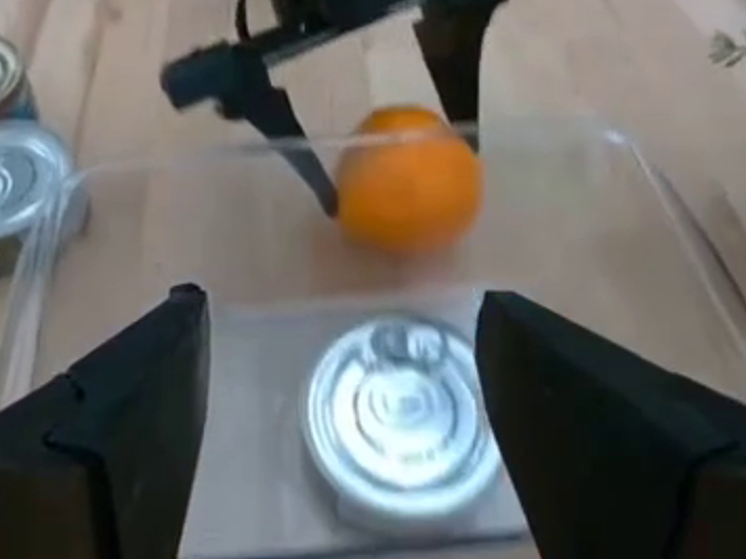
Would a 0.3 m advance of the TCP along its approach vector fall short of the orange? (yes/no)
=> no
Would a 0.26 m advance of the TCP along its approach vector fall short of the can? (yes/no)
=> no
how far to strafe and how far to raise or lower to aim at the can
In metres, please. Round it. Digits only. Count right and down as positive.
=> +0.04, +0.12
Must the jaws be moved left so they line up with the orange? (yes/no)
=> no
